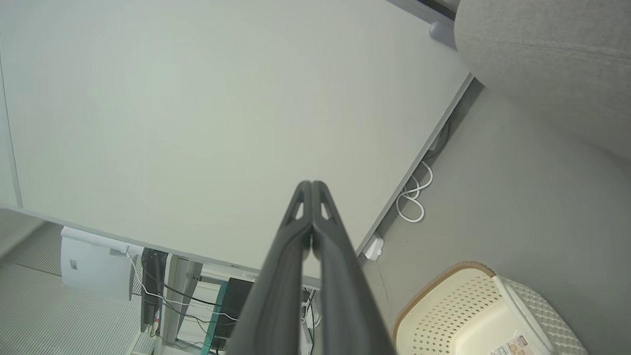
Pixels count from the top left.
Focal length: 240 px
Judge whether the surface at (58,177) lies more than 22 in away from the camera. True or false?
True

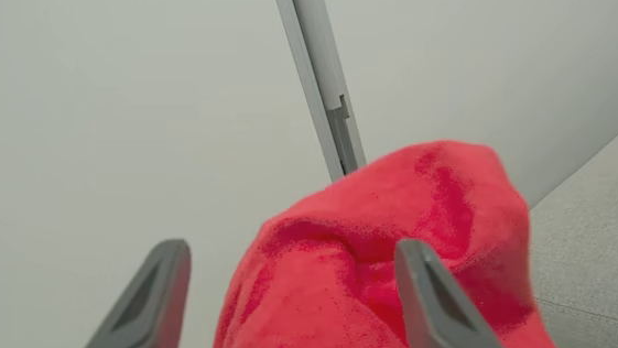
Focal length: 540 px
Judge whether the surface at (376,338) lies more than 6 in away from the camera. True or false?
False

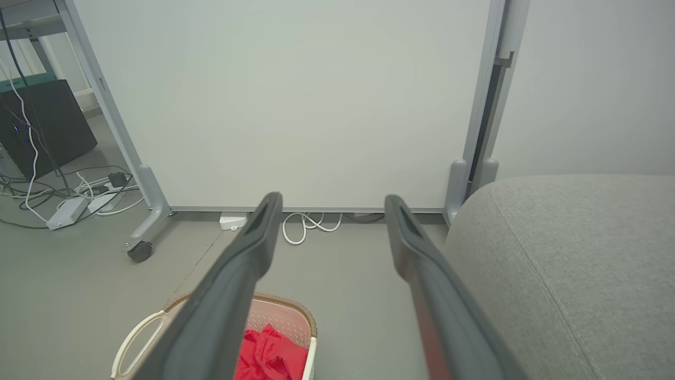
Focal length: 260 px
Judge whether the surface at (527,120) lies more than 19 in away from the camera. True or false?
True

